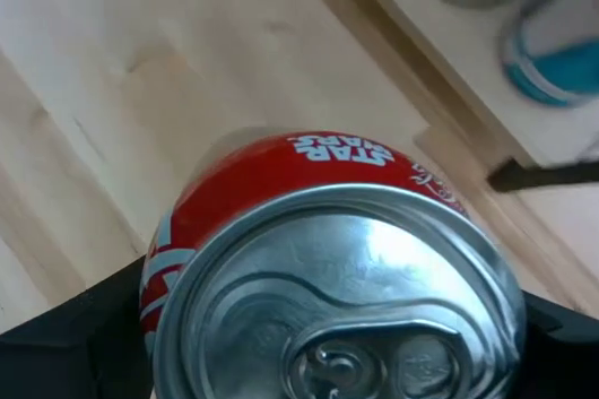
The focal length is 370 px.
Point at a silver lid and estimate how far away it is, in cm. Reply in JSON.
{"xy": [346, 304], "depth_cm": 5.0}
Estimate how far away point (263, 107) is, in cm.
22.5
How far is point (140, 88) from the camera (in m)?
0.231
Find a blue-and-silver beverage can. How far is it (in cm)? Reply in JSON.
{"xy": [566, 38], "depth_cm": 13.4}
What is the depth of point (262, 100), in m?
0.225
